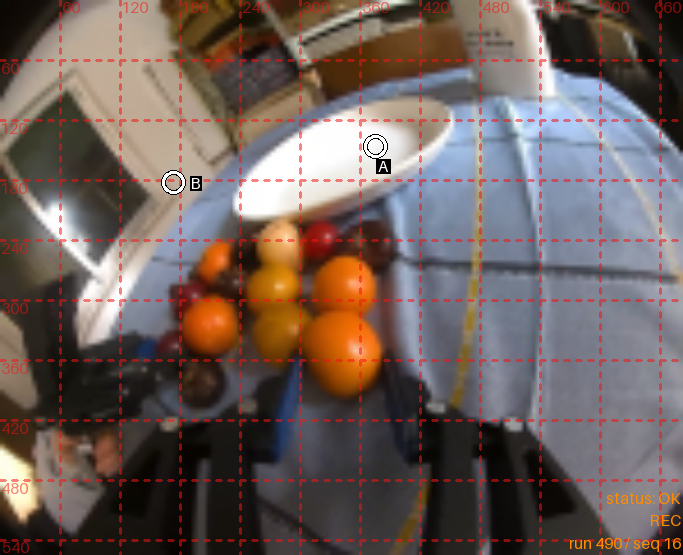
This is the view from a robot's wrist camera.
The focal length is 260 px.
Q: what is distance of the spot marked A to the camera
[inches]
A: 10.6
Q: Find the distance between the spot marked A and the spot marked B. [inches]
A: 53.4
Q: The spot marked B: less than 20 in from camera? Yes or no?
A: no
